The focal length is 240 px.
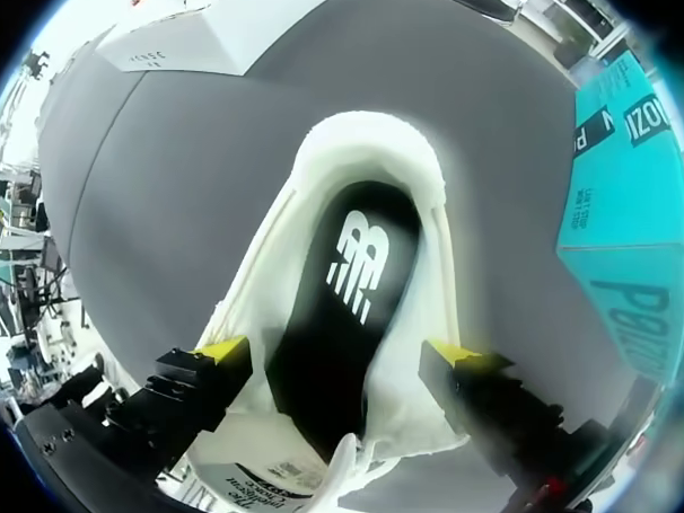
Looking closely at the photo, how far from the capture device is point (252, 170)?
179 millimetres

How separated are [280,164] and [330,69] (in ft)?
0.359

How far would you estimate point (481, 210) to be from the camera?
0.548ft

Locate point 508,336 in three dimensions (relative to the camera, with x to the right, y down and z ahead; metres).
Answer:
(0.149, 0.071, 0.166)

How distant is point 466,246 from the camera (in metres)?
0.168

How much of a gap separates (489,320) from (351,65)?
261mm

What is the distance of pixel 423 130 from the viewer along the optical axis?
0.556ft

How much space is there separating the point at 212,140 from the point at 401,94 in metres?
0.178

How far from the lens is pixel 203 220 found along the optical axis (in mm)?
183

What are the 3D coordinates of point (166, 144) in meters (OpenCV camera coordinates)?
(-0.191, -0.122, 0.187)

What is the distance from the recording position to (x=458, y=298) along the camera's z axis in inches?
6.66

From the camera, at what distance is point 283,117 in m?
0.177

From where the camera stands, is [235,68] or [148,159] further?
[148,159]

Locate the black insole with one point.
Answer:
[347,289]

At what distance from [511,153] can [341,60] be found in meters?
0.184

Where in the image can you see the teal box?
(629, 209)

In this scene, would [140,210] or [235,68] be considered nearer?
[235,68]

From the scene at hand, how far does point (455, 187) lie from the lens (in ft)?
0.553
